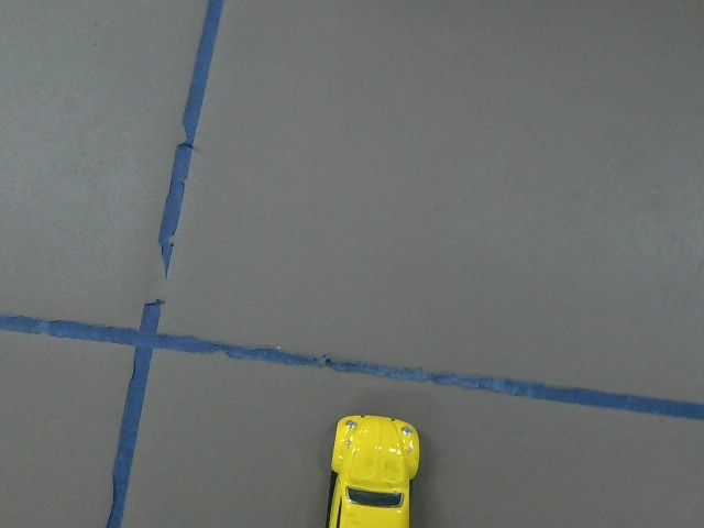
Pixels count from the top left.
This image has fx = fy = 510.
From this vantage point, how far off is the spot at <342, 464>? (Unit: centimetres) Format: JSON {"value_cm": 27.8}
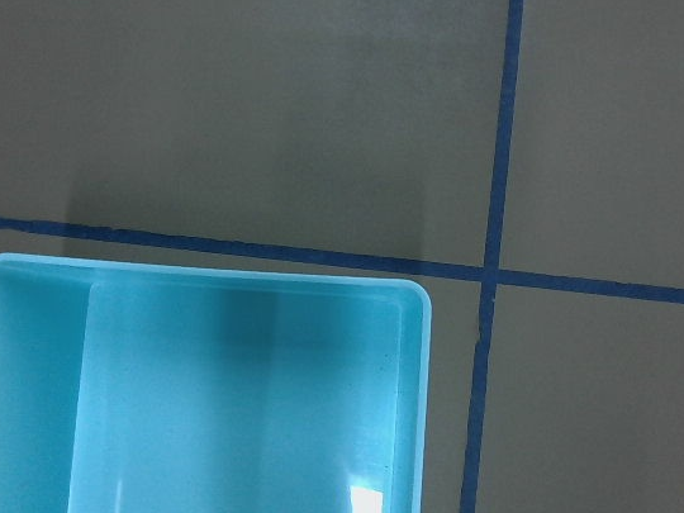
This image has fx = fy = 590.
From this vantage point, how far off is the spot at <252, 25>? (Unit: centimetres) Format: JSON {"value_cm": 43.3}
